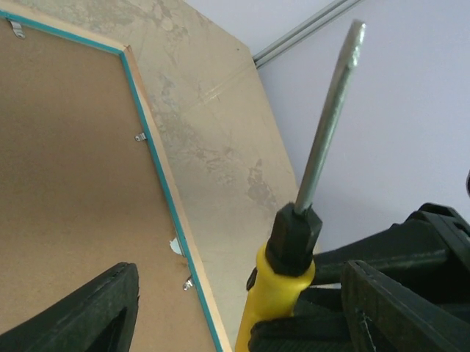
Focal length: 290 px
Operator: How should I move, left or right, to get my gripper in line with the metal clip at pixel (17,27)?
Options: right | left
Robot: left
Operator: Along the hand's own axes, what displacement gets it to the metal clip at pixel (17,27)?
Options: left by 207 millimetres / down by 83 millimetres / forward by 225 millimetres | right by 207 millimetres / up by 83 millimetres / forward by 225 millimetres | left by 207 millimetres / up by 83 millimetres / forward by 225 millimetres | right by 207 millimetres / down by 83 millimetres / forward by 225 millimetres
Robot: left by 207 millimetres / up by 83 millimetres / forward by 225 millimetres
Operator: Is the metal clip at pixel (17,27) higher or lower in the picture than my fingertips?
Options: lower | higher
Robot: higher
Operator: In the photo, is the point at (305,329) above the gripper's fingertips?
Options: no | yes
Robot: no
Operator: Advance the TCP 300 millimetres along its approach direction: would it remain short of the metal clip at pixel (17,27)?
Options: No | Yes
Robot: No
